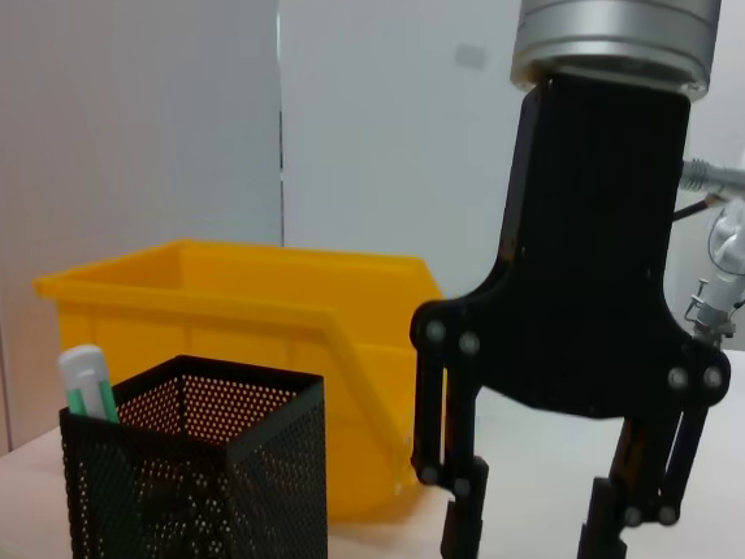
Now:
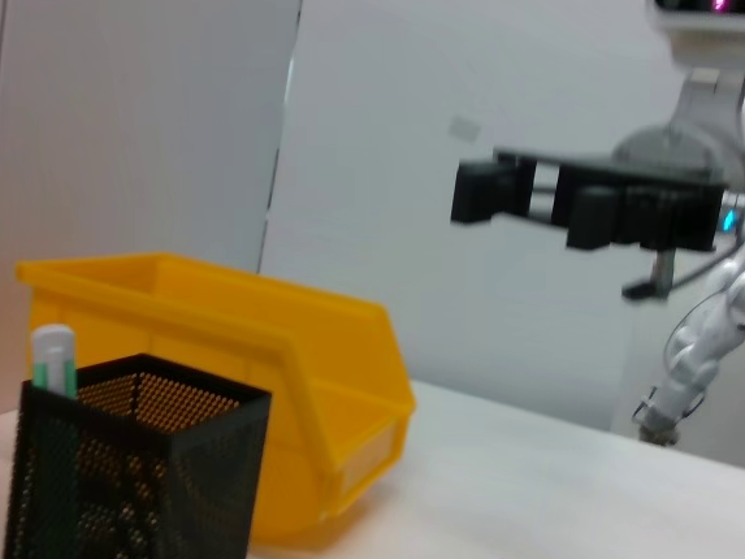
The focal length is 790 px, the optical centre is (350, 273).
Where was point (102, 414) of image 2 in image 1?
[148, 432]
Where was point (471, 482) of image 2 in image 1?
[541, 421]
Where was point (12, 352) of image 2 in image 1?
[51, 369]
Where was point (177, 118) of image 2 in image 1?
[171, 98]
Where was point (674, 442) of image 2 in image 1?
[730, 335]
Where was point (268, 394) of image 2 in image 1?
[320, 378]
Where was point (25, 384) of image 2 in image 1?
[62, 412]
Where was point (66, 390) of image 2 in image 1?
[107, 413]
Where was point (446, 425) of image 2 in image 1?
hidden
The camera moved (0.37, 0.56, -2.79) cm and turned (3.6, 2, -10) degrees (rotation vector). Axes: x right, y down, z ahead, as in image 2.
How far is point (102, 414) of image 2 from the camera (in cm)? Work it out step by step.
Match in image 1: (148, 432)
Lens distortion: small
Corrected for the turn = (148, 432) rotated by (-3.6, -2, 10) degrees = (86, 445)
Shift in y = 445 - 414 = 31 px
Pixels from centre = 445 - 273 = 172 px
Depth = (focal length * move down - pixels from centre * move ahead) / shift = (790 * 0.56 - 172 * (-2.79)) / 31 = (442.4 - (-479.88)) / 31 = 922.28 / 31 = 29.8 cm
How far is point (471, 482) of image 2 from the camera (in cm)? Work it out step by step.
Match in image 1: (541, 421)
Lens distortion: small
Corrected for the turn = (541, 421) rotated by (-3.6, -2, 10) degrees = (482, 501)
Shift in y = 501 - 482 = 19 px
Pixels from centre = 501 - 273 = 228 px
Depth = (focal length * move down - pixels from centre * move ahead) / shift = (790 * 0.56 - 228 * (-2.79)) / 19 = (442.4 - (-636.12)) / 19 = 1078.52 / 19 = 56.8 cm
